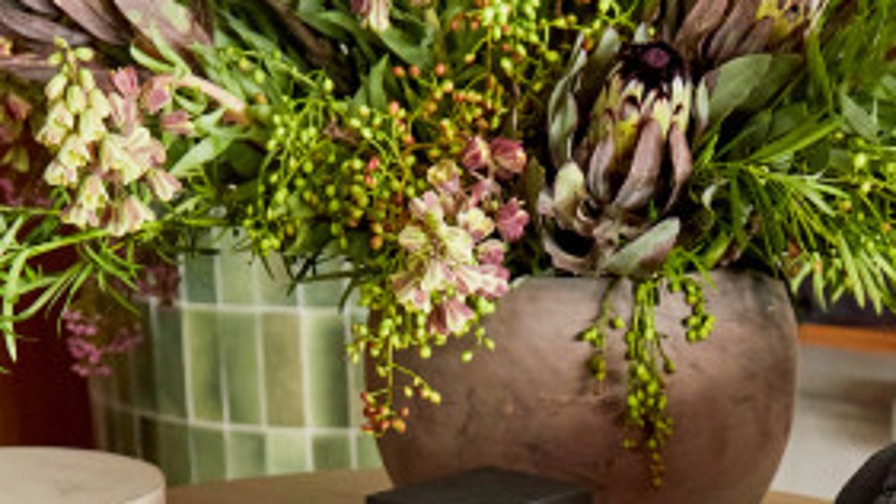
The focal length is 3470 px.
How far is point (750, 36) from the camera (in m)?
1.933
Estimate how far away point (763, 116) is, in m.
1.967
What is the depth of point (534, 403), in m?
2.020
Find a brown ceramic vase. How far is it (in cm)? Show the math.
Pixel: (588, 409)
Endpoints: (384, 435), (792, 409)
Span in the image = √((792 - 384)² + (435 - 409)²) = 409 px
Physical span ≈ 24.1 cm
Depth = focal length × physical span / span in the image = 3470 × 24.1 / 409 = 204.5 cm
